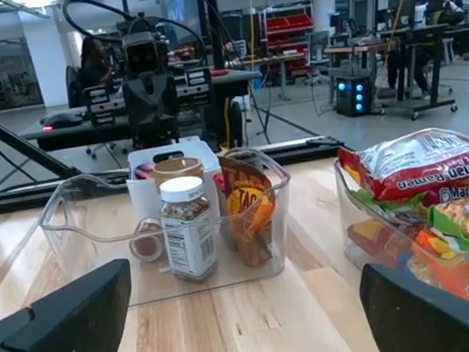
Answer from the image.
Compute the real length of the white-lidded spice jar. A rough figure will do. Answer: 11 cm
In this image, is the white-lidded spice jar narrower than 2 cm? Yes or no? Answer: No
What's the spatial distance between the white-lidded spice jar at pixel (184, 209) and the white printed label at pixel (190, 241)? A rough figure will do. Answer: 3 cm
